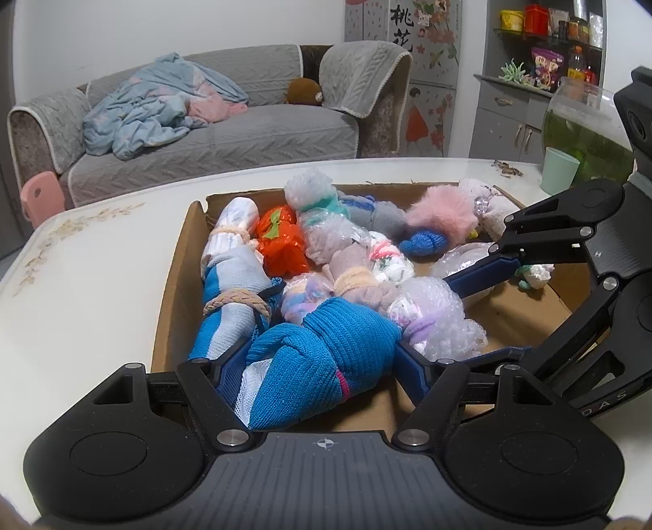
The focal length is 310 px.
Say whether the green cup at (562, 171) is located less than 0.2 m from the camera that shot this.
No

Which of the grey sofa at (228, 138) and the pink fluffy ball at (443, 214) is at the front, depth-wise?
The pink fluffy ball

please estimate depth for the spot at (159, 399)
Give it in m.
0.080 m

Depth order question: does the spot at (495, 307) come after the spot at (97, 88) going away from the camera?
No

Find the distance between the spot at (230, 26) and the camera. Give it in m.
1.159 m

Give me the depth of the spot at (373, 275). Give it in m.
0.195 m

